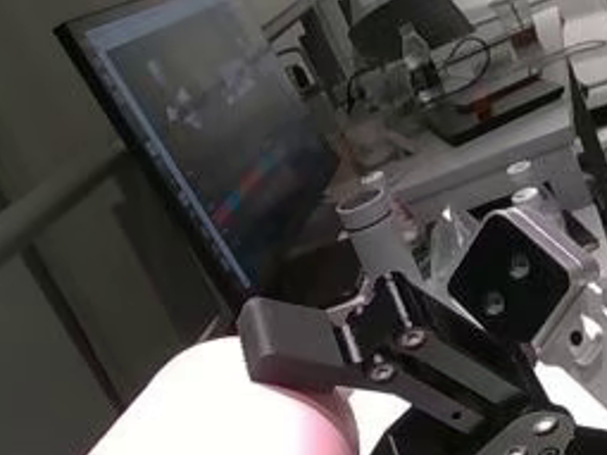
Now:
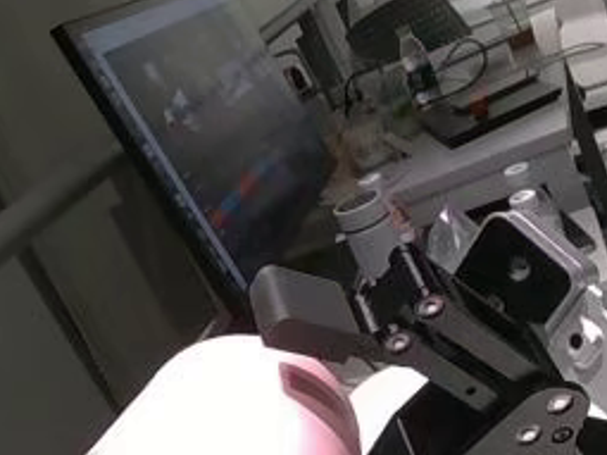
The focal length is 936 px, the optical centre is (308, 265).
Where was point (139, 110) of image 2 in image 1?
[142, 108]
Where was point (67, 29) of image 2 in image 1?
[70, 28]
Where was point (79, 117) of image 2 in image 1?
[82, 116]
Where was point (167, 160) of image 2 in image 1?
[170, 158]
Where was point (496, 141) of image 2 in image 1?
[499, 139]
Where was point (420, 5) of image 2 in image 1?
[422, 4]
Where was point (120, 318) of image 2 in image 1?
[123, 315]
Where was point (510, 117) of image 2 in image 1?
[513, 116]
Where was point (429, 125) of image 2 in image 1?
[431, 123]
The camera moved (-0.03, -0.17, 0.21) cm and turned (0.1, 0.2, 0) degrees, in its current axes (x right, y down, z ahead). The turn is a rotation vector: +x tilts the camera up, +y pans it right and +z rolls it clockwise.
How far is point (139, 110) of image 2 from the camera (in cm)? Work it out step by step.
Same point in image 1: (142, 108)
Lens distortion: small
With the camera's turn undone = (142, 108) rotated by (-0.1, -0.2, 0) degrees = (139, 110)
Shift in x = 139 − 139 = 0 px, too small to triangulate
Estimated depth ≈ 101.6 cm
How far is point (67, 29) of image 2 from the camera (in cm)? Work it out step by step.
Same point in image 1: (70, 28)
Lens distortion: small
With the camera's turn undone = (70, 28) rotated by (-0.1, -0.2, 0) degrees = (67, 30)
Shift in y = 30 − 29 = 1 px, too small to triangulate
Estimated depth ≈ 95.5 cm
